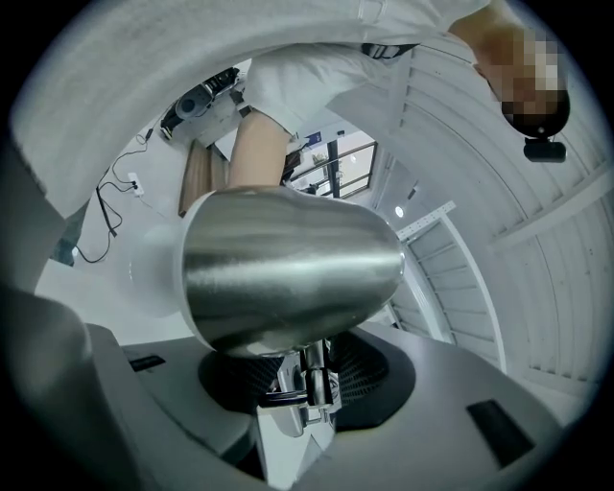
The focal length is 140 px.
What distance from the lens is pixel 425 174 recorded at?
1326 millimetres

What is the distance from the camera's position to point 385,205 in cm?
643.2

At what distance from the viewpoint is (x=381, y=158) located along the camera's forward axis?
15.345 feet

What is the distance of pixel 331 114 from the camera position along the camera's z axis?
2.621 m

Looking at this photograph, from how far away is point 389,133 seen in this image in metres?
1.510

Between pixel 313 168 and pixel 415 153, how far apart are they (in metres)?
3.548

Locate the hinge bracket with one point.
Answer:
(310, 377)

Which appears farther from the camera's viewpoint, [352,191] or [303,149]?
[352,191]

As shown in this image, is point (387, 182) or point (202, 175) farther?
point (387, 182)

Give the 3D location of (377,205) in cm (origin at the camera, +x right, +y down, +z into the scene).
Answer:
(367.7, -208.7, 695.9)

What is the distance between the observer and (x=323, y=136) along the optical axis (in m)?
3.144

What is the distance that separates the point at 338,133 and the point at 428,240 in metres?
3.703

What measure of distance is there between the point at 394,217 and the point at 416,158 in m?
5.505

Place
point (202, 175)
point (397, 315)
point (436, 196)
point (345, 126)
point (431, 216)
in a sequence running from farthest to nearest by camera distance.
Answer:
point (345, 126)
point (202, 175)
point (436, 196)
point (397, 315)
point (431, 216)

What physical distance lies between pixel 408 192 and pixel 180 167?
6148mm

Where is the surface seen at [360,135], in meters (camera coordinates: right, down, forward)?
(1.690, -3.495, 3.785)

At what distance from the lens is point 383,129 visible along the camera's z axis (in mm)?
1543

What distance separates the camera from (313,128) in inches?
111.30
